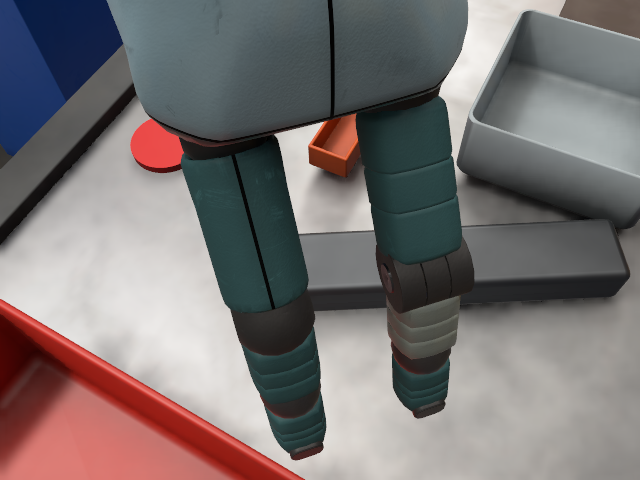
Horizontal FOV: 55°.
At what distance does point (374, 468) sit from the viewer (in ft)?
1.25

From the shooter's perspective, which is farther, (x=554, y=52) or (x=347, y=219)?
(x=554, y=52)

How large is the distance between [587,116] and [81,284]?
0.43 m

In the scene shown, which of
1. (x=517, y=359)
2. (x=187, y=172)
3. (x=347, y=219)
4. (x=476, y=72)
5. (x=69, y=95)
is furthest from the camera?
(x=69, y=95)

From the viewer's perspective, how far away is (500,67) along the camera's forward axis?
498mm

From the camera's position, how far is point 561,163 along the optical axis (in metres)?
0.43

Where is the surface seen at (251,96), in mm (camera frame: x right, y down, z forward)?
(-11, -23, 100)

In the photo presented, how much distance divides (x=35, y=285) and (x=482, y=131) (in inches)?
13.70

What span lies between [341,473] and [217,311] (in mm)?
142

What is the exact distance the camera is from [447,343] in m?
0.15

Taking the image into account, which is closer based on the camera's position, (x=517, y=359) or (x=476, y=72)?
(x=517, y=359)

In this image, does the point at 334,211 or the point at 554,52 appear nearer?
the point at 334,211

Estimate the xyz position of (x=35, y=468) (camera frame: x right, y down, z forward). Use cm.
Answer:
(-17.7, 14.2, 38.1)

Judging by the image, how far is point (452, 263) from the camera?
13.7cm

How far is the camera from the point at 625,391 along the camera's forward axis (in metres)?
0.40

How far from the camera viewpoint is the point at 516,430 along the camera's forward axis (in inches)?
15.37

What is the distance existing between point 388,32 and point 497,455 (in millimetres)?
345

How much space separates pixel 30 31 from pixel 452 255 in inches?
44.13

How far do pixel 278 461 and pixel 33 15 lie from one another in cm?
96.6

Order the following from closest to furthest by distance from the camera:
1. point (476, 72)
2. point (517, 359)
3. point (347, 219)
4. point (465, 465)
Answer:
point (465, 465), point (517, 359), point (347, 219), point (476, 72)

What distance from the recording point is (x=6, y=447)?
388 millimetres

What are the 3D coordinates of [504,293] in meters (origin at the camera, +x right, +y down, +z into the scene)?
(0.127, 0.037, 0.422)

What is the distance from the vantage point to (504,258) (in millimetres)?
419
